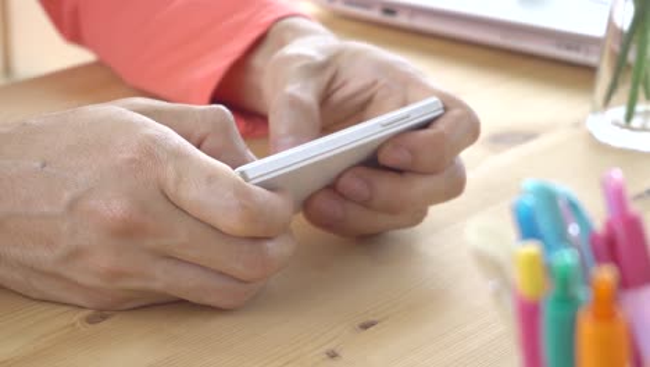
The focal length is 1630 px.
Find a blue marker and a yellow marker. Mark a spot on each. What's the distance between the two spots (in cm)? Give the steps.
Blue marker: pixel (547, 216), depth ≈ 74.1 cm
Yellow marker: pixel (529, 270), depth ≈ 71.0 cm
Gap across the image ≈ 2.6 cm
Depth gap = 74.1 - 71.0 = 3.1 cm
Straight-line distance = √(gap across the image² + depth gap²) = √(2.6² + 3.1²) = 4.0 cm
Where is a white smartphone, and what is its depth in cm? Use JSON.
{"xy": [335, 153], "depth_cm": 106.2}
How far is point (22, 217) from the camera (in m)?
1.06
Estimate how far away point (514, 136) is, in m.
1.34
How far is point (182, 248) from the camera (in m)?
1.03
